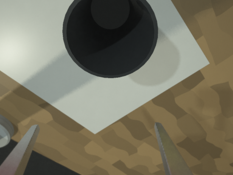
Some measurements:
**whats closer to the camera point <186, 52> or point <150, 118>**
Closer: point <186, 52>

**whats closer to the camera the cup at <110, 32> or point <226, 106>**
Closer: the cup at <110, 32>

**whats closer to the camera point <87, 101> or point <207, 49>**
Closer: point <207, 49>

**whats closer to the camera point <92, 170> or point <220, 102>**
Closer: point <220, 102>

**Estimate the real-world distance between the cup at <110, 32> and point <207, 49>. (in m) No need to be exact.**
~0.14 metres

